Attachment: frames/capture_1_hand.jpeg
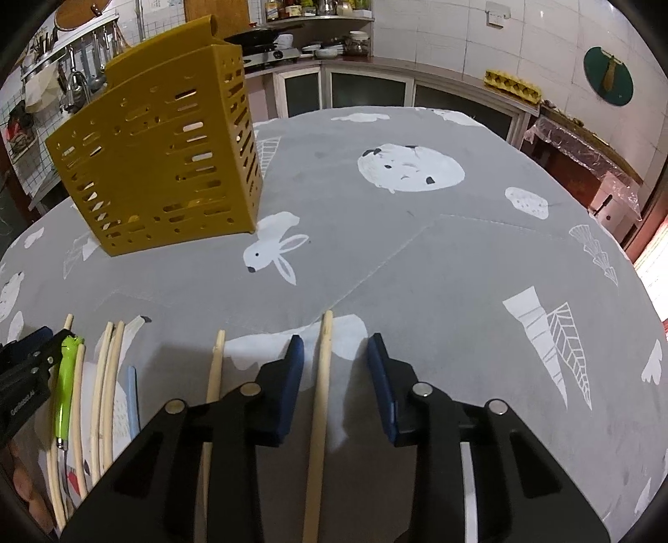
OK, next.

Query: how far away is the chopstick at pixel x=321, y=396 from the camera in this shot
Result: 108 millimeters, roughly.
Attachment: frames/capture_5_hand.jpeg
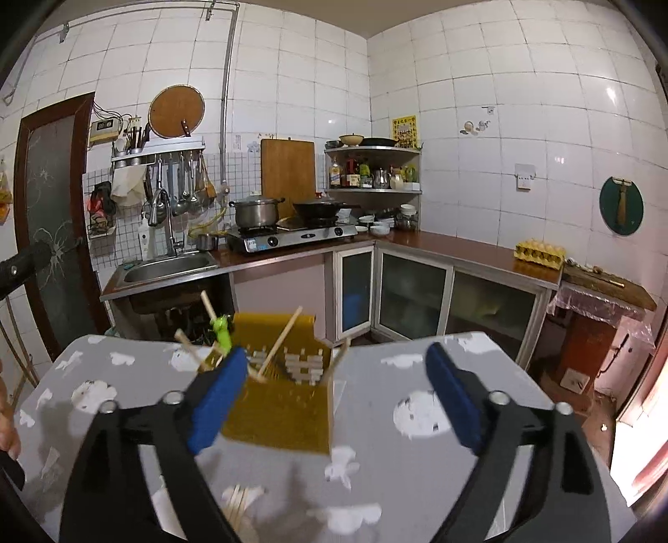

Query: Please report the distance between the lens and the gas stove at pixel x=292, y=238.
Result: Approximately 1332 millimeters.
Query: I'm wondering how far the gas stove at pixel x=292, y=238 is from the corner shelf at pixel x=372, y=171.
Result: They're about 1031 millimeters apart.
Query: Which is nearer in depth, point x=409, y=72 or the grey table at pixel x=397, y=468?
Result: Closer: the grey table at pixel x=397, y=468
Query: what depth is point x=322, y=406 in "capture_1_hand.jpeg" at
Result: It's 106 millimeters away.
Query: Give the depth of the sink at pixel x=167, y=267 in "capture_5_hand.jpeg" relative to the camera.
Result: It's about 1102 millimeters away.
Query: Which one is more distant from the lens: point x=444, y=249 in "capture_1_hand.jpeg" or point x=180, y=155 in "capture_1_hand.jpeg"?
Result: Point x=444, y=249 in "capture_1_hand.jpeg", by depth.
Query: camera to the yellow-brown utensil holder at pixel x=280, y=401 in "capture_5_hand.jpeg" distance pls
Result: Depth: 251 millimeters.
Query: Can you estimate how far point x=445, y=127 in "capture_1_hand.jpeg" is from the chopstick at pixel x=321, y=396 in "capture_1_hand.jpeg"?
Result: Estimated: 378 millimeters.
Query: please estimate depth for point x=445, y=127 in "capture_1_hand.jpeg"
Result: 309 millimeters, roughly.
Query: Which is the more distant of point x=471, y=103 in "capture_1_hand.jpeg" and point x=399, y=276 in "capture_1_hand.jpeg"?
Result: It would be point x=471, y=103 in "capture_1_hand.jpeg".
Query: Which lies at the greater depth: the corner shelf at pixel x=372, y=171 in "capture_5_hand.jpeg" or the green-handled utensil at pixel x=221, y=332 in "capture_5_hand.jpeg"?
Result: the corner shelf
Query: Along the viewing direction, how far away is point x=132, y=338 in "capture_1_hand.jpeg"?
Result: It's 123 millimeters away.
